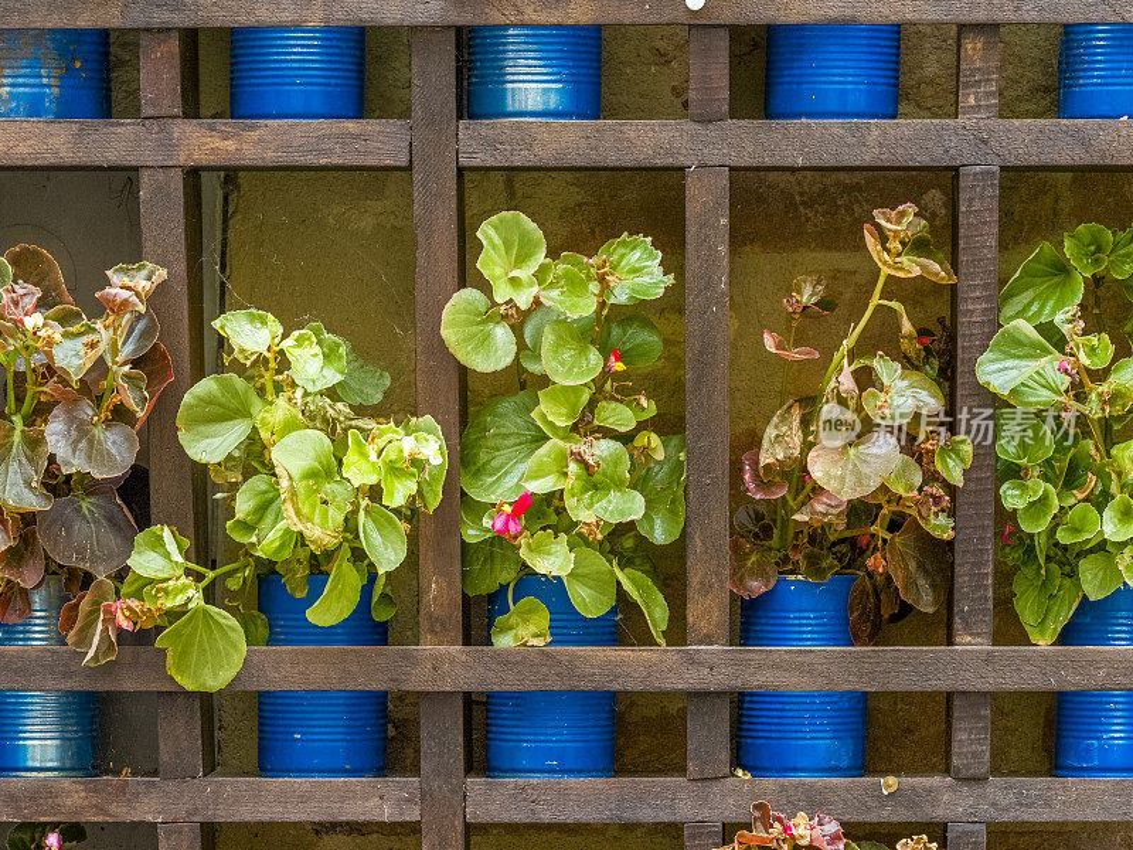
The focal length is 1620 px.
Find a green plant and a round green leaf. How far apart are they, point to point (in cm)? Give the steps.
Green plant: pixel (854, 472), depth ≈ 128.4 cm
Round green leaf: pixel (500, 448), depth ≈ 133.3 cm
Gap across the image ≈ 28.3 cm
Depth gap = 133.3 − 128.4 = 4.9 cm
Distance = √(gap across the image² + depth gap²) = √(28.3² + 4.9²) = 28.7 cm
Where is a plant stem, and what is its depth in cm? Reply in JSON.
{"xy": [853, 335], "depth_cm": 130.8}
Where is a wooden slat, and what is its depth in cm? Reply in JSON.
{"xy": [707, 401], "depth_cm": 133.3}
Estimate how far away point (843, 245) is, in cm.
150.3
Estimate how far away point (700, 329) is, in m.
1.33
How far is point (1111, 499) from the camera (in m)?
1.32
